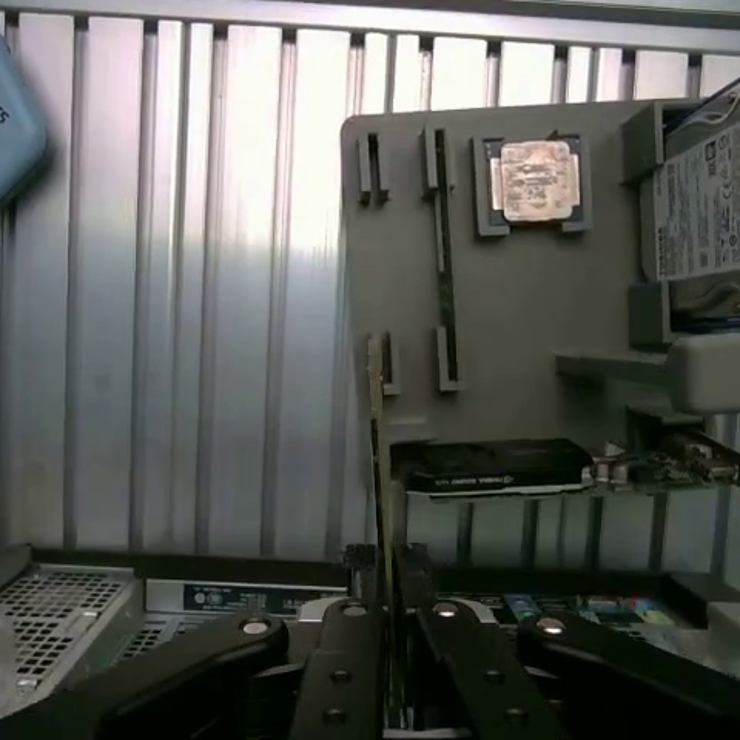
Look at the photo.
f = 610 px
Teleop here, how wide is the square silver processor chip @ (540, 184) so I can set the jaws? I'd put it at 43 millimeters.
